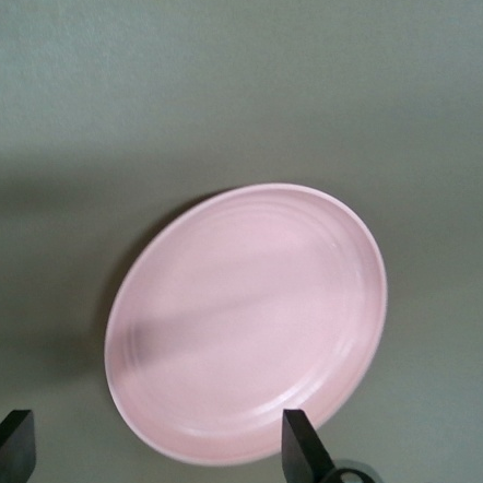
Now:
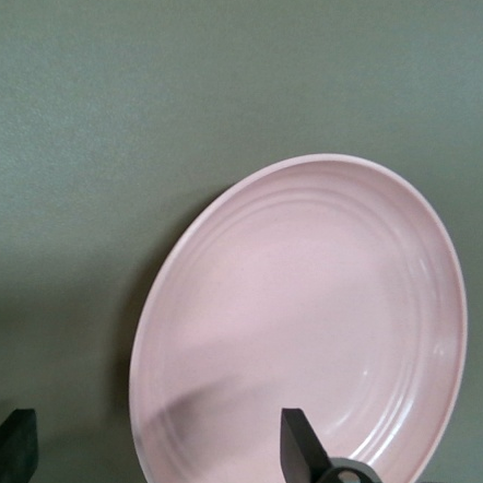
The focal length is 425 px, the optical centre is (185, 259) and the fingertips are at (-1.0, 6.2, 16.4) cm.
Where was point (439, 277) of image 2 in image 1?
[368, 287]
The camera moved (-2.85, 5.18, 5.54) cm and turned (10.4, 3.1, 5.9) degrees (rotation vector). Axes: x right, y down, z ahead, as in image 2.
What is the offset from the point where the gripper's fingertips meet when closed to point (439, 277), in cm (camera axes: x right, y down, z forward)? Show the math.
In image 1: (368, 287)
Lens distortion: small
Without the rotation = (368, 287) rotated by (-10.4, -3.1, -5.9) degrees = (351, 347)
Shift in x = 351 - 439 = -88 px
Pixels from centre = 351 - 185 = 166 px
Depth = (focal length * move right - pixels from centre * move ahead) / shift = (425 * (-2.85) - 166 * 5.54) / (-88) = (-1211.25 - 919.64) / (-88) = -2130.89 / (-88) = 24.2 cm
Right of the camera = (x - centre x) * depth / focal length = (439 - 185) * 24.2 / 425 = 14.5 cm
Down from the camera = (y - centre y) * depth / focal length = (277 - 259) * 24.2 / 425 = 1.0 cm
Offset = (right, down, depth) - fingertips = (14.5, 1.0, 24.2) - (-1.0, 6.2, 16.4) = (15.5, -5.2, 7.8) cm
Would the fingertips close on that exact spot? no
